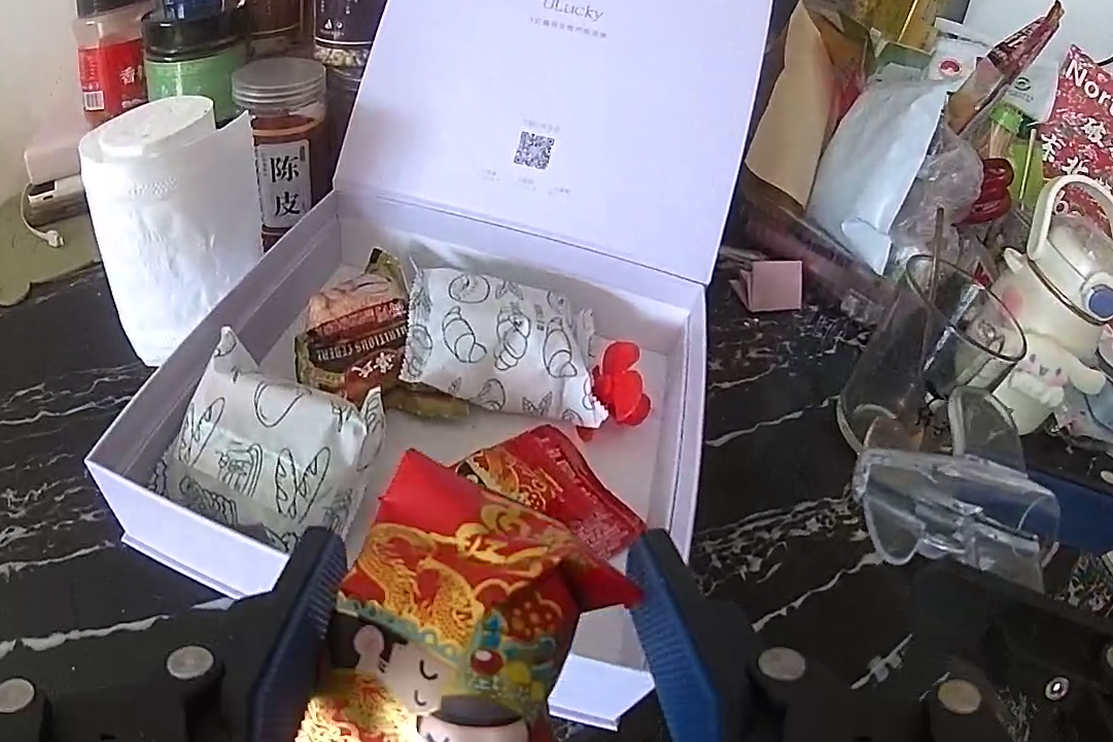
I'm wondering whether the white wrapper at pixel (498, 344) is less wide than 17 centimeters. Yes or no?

yes

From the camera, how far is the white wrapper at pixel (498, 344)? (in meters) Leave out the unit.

0.289

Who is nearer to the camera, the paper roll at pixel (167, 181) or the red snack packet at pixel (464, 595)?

red snack packet

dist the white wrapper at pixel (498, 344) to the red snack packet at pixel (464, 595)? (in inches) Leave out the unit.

7.9

